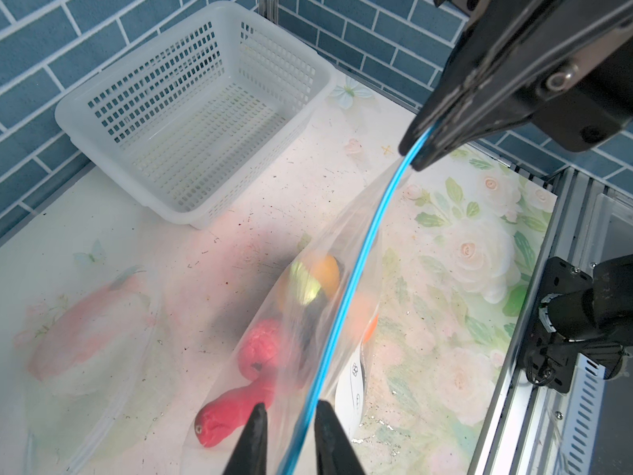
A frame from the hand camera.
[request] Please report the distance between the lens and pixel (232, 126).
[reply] 19.8 inches
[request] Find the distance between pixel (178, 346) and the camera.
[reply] 13.4 inches
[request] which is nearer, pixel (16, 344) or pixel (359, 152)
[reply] pixel (16, 344)
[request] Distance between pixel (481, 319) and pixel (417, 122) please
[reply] 16.3 inches
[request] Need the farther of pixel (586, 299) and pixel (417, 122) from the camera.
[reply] pixel (586, 299)
